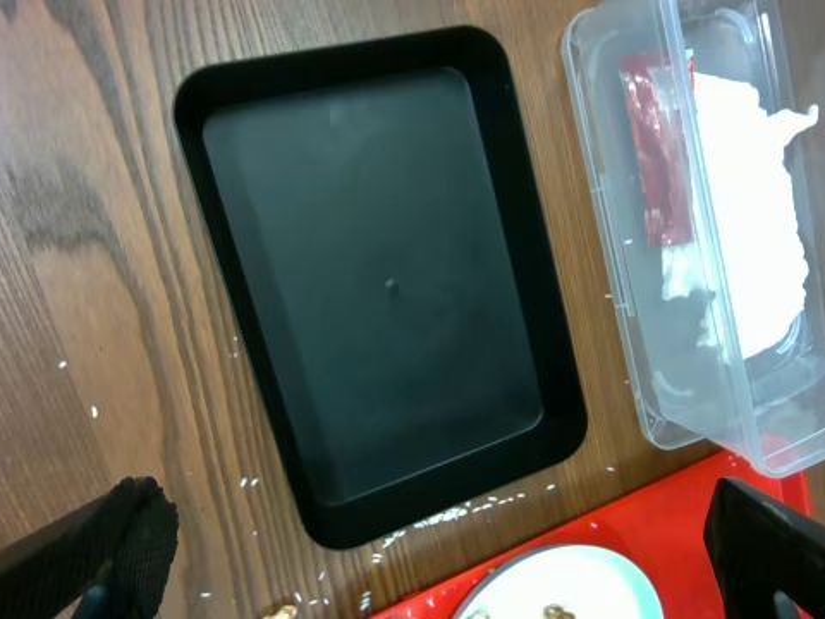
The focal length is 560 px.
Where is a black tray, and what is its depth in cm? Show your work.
Pixel: (354, 145)
Endpoints: (327, 49), (467, 499)
Span in pixels = sqrt((467 - 327)**2 + (499 - 49)**2) = 471 px
Physical span ~ 28.7 cm
Depth = focal length * physical span / span in pixels = 560 * 28.7 / 471 = 34.1 cm
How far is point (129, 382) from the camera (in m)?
0.312
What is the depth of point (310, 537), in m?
0.333
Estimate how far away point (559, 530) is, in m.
0.404
